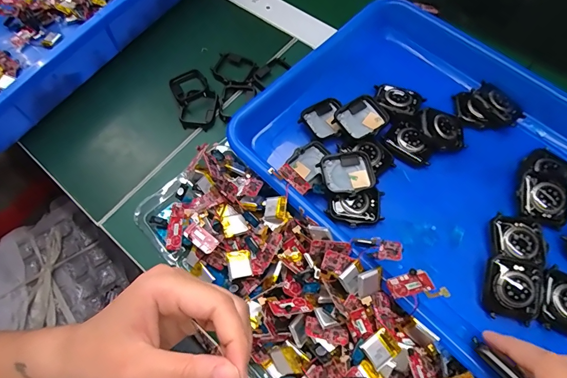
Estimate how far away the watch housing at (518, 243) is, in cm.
27.9
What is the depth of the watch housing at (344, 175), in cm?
30.9
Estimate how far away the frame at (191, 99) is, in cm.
38.4
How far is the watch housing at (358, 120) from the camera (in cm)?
33.0
